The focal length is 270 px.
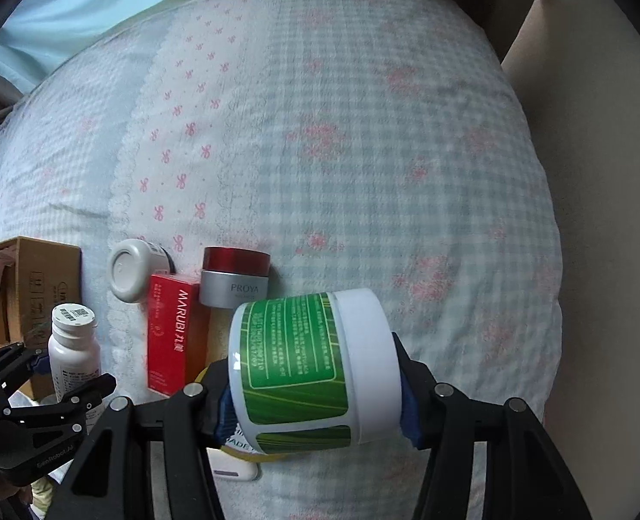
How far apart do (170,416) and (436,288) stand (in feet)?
0.68

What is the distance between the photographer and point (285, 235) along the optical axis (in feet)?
0.71

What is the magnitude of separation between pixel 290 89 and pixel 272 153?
0.08 metres

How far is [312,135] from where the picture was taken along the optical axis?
223mm

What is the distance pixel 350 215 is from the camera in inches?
8.53

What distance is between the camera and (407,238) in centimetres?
21.3

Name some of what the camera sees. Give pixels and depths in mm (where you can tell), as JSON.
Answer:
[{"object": "checked bedspread", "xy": [359, 170], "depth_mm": 219}, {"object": "green label", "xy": [311, 364], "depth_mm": 73}, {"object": "beige wall", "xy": [595, 234]}]

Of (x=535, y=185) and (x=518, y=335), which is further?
(x=535, y=185)

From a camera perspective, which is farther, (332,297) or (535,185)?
(535,185)

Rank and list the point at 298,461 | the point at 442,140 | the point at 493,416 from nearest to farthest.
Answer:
the point at 493,416
the point at 298,461
the point at 442,140

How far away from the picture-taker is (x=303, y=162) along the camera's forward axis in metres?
0.22

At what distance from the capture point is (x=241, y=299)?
176 millimetres

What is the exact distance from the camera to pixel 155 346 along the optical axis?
179mm

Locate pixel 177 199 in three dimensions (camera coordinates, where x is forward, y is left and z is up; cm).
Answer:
(22.3, 13.6, 5.9)

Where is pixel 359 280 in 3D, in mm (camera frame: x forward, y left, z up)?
(213, -32, -17)

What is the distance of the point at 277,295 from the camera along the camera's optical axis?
0.21 meters

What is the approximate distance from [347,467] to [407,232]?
225 millimetres

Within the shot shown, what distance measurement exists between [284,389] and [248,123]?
0.784ft
